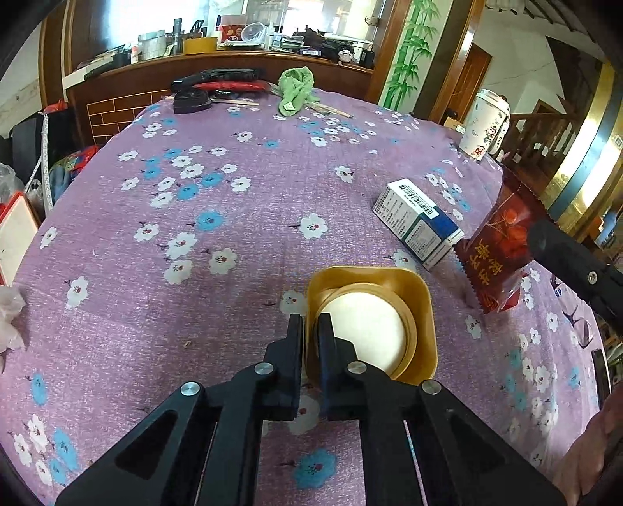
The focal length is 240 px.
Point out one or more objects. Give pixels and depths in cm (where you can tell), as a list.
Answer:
- yellow cup [372,318]: 12.2 cm
- table [233,202]: 18.7 cm
- crumpled tissue [9,315]

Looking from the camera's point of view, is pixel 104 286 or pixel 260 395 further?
pixel 104 286

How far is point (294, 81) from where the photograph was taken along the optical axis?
359mm

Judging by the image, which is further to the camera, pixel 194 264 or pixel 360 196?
pixel 360 196

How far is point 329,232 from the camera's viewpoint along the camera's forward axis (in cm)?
18.5

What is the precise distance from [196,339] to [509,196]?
182 mm

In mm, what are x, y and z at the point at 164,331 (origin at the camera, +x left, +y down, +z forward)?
(82, 41, 113)

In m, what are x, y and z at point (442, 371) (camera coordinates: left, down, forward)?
(-0.088, 0.075, 0.129)

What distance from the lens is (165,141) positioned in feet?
0.772

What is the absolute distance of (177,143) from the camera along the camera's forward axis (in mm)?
234

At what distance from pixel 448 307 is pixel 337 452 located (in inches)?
5.25

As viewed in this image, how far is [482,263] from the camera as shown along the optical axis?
0.358 ft

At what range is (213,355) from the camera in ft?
0.372

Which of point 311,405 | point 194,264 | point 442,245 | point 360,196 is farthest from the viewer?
point 360,196

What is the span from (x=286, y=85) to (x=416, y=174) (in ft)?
0.937

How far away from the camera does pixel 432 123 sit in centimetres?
54.6

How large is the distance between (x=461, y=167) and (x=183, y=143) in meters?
0.470

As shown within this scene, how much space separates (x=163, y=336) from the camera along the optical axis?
4.39 inches
